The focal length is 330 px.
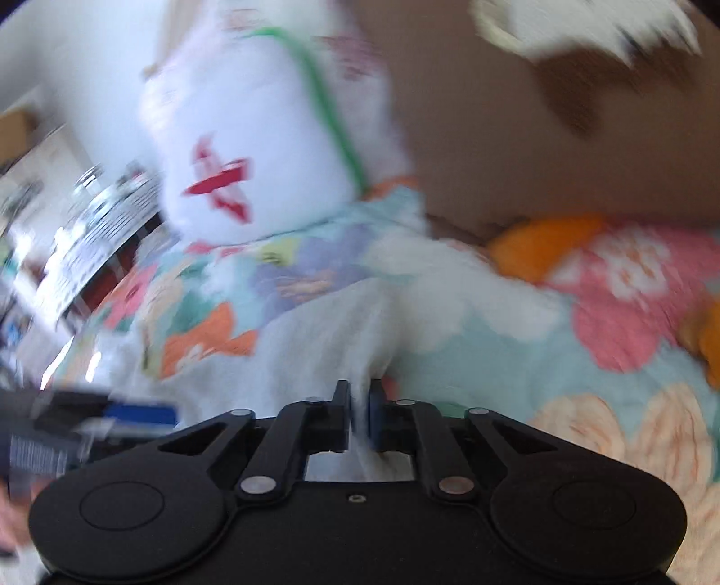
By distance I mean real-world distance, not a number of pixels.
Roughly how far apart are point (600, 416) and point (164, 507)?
176 millimetres

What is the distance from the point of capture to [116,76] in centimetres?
80.9

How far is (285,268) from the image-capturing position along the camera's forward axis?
0.338 m

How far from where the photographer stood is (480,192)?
0.225 metres

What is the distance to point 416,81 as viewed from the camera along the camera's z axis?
8.62 inches

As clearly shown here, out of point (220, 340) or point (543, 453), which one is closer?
point (543, 453)

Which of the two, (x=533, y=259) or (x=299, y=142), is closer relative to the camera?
(x=533, y=259)

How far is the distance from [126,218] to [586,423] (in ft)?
4.706

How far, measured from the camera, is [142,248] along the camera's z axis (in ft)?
2.779

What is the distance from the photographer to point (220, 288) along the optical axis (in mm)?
392

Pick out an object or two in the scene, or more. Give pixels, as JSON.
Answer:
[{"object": "cluttered shelves", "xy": [68, 233]}]

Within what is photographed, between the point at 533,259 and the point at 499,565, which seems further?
the point at 533,259

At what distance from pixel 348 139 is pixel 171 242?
549 millimetres

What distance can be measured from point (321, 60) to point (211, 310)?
0.308 meters

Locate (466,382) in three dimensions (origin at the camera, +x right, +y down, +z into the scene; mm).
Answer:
(62, 39, 178)

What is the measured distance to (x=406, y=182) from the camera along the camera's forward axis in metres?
0.341

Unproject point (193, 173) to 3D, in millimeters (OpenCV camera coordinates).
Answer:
(-245, -209, 436)

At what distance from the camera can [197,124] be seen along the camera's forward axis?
380mm
